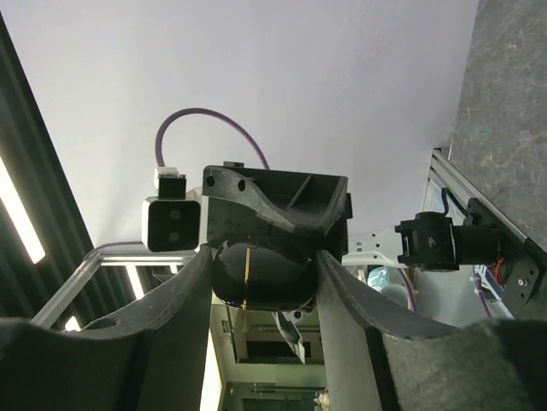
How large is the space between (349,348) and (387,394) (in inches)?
0.79

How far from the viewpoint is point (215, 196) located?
9.21 inches

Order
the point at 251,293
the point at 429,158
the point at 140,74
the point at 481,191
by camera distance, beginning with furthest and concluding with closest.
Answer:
the point at 429,158
the point at 140,74
the point at 481,191
the point at 251,293

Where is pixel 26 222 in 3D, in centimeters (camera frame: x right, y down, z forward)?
(-152.9, 9.9, 205.4)

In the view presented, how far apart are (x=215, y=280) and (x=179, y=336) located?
53 mm

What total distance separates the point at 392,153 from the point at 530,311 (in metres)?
0.434

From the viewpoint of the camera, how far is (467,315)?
619 millimetres

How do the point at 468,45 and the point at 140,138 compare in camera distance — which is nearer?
the point at 468,45

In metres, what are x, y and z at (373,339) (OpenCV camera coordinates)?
(0.020, 0.026, 0.064)

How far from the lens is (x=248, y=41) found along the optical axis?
0.685 m

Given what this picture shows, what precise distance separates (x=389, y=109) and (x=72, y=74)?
711 millimetres

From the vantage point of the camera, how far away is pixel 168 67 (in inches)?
28.34

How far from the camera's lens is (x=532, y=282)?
430mm

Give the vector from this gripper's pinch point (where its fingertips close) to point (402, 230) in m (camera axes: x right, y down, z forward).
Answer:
(0.200, 0.017, 0.359)

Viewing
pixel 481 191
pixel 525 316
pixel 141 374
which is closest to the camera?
pixel 141 374

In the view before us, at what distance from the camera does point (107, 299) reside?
292.0 centimetres

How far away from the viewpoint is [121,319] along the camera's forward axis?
0.232 feet

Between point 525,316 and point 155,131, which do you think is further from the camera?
point 155,131

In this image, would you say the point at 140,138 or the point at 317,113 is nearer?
the point at 317,113

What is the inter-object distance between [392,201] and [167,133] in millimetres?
580

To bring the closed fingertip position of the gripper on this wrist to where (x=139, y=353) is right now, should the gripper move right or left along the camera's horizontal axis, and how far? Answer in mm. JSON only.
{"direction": "left", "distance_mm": 20}

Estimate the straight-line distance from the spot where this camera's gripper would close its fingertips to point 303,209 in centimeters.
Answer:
4.7

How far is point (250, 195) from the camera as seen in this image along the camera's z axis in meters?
0.204

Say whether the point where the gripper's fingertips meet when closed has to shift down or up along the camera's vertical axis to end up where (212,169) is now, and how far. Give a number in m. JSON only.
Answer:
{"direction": "up", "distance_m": 0.047}

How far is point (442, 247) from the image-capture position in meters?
0.480

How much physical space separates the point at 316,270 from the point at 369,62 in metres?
0.666

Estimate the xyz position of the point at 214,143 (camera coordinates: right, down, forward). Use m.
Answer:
(-0.138, -0.150, 0.798)
